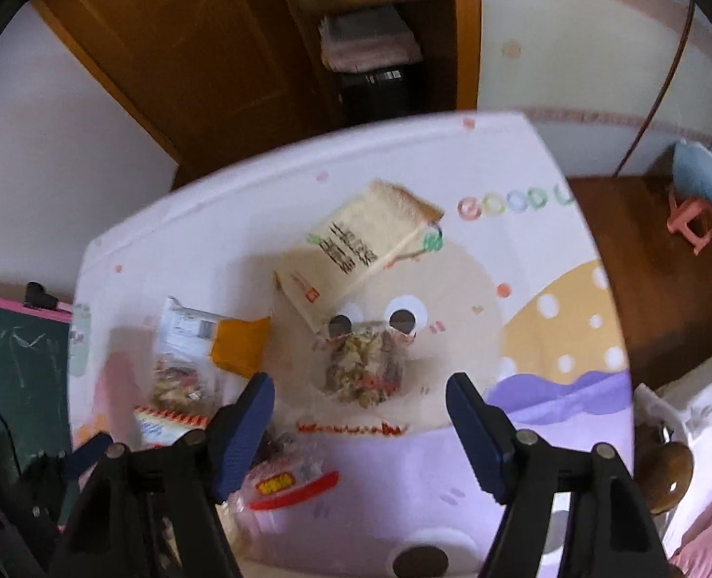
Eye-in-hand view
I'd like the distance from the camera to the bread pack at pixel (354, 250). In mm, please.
214 mm.
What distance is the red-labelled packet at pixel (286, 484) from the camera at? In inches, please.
6.7 in.
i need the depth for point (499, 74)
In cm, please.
50.5 cm.
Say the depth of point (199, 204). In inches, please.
11.5 in.
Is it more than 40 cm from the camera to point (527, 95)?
Yes.
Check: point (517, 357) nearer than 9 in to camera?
Yes.
